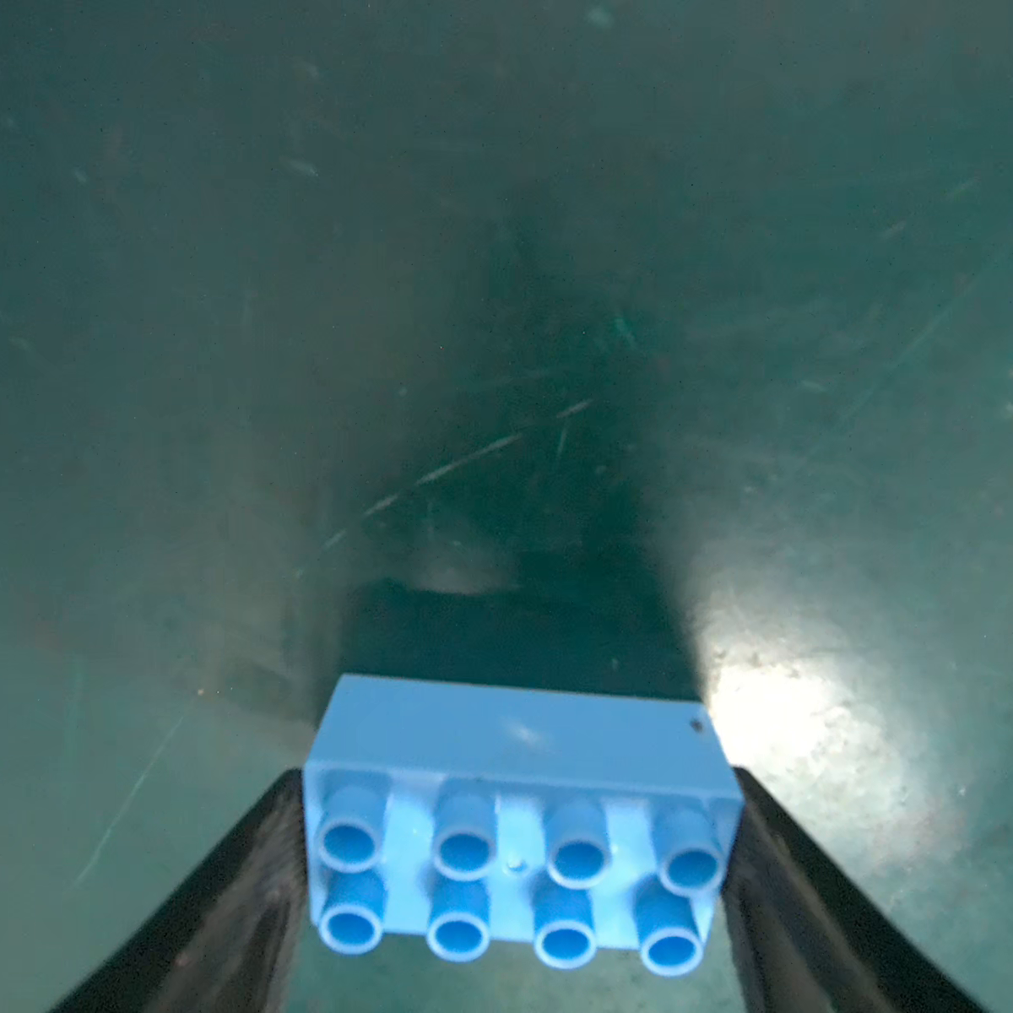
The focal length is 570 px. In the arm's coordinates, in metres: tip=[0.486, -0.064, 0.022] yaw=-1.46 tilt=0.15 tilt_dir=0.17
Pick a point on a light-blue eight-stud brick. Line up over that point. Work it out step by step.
Light-blue eight-stud brick: pixel (518, 841)
Where the gripper would land: (515, 815)
Offset right in the image ~ 0.000 m
Offset up in the image ~ 0.010 m (measured parallel to the ground, though from here the point appears below the landing spot)
Image right, in the arm's axes = (cos(yaw), sin(yaw)) = (cos(-1.46), sin(-1.46)) = (0.111, -0.994)
Image up, in the arm's axes = (-sin(yaw), cos(yaw)) = (0.994, 0.111)
Move = offset right * image right + offset up * image up = 0.000 * (0.111, -0.994) + 0.010 * (0.994, 0.111) = (0.010, 0.001) m
Target = tip + move = (0.486, -0.064) + (0.010, 0.001) = (0.496, -0.063) m
Length of the move = sqrt(0.010**2 + 0.001**2) = 0.010 m
Lined up before the move (within 0.02 m)? 0.010 < 0.02, so yes
